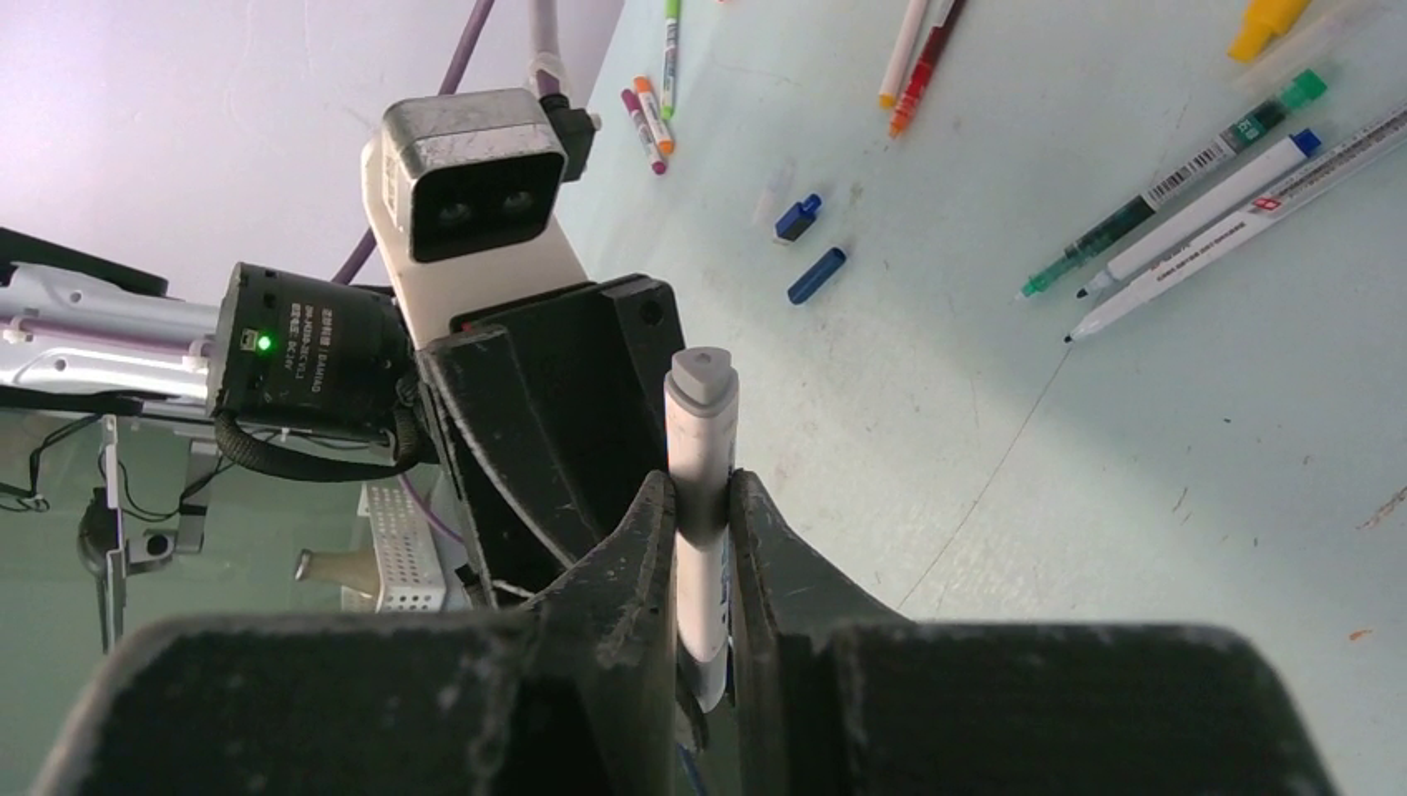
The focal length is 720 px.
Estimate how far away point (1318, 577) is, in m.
0.215
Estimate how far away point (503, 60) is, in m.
0.815
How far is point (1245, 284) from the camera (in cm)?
24.4
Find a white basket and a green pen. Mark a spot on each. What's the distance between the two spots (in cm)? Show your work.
White basket: at (407, 559), depth ≈ 96.7 cm
Green pen: at (1306, 87), depth ≈ 23.2 cm
Difference in the image plane ≈ 68.6 cm
Depth difference = 96.7 - 23.2 = 73.5 cm
Total distance = sqrt(difference in the image plane^2 + depth difference^2) = sqrt(68.6^2 + 73.5^2) = 100.5 cm
